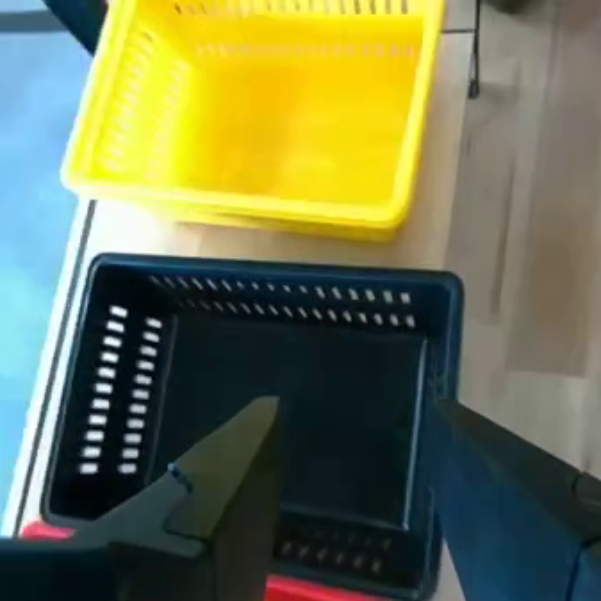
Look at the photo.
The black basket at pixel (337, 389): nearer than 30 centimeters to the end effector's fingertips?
yep
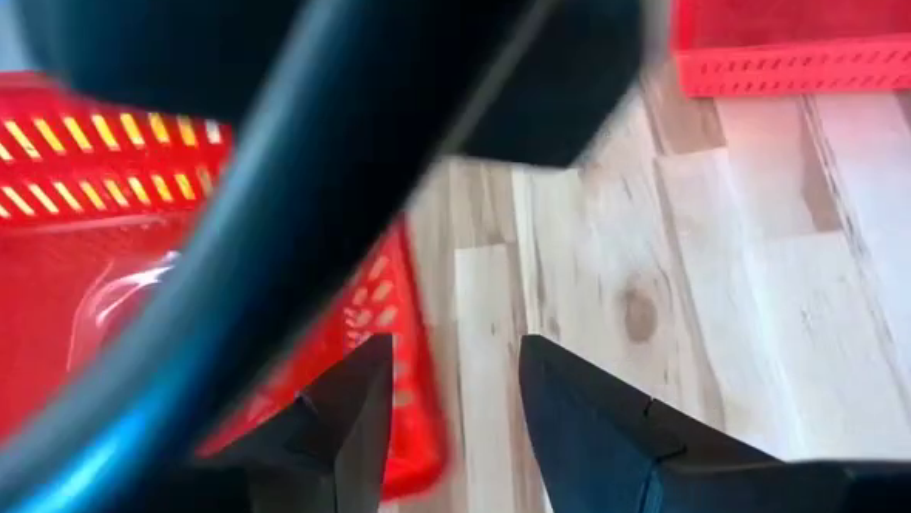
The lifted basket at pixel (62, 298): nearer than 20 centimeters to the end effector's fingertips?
nope
